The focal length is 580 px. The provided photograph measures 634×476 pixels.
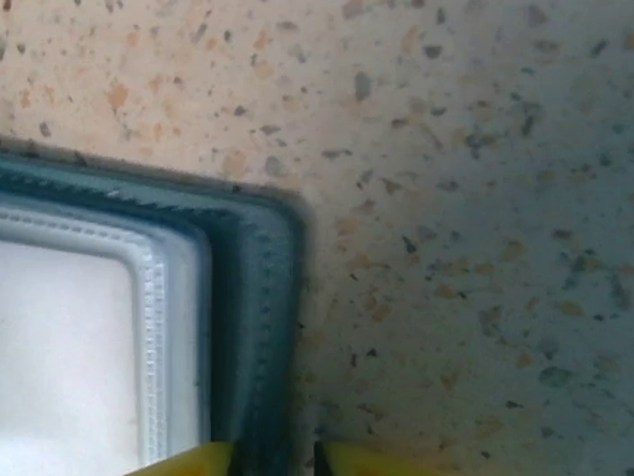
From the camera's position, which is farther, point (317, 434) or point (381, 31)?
point (317, 434)

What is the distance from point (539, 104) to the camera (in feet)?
0.214

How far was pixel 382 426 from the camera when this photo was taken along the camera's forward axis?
8.8cm

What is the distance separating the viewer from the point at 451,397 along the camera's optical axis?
0.269 ft

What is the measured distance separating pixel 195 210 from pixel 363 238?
0.080ft

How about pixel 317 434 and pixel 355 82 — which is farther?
pixel 317 434

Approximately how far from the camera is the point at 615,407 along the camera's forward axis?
0.075 m

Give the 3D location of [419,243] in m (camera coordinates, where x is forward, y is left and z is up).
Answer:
(0.075, -0.013, -0.001)

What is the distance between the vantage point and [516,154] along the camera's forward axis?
0.068m

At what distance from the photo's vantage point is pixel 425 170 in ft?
0.235

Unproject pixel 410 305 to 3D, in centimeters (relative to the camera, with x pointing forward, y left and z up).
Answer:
(7.9, -1.3, -0.9)

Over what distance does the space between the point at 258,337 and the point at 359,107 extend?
3.7 cm

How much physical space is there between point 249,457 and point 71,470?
3.7cm

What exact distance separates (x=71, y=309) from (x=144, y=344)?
14 millimetres

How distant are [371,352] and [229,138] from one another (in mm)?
36

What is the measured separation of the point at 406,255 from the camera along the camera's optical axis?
76mm

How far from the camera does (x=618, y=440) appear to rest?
7.7 centimetres

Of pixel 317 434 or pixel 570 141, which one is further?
pixel 317 434

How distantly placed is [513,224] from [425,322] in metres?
0.018

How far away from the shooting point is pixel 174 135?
0.081 meters

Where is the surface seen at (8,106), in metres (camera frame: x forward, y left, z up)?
(0.088, 0.049, 0.021)
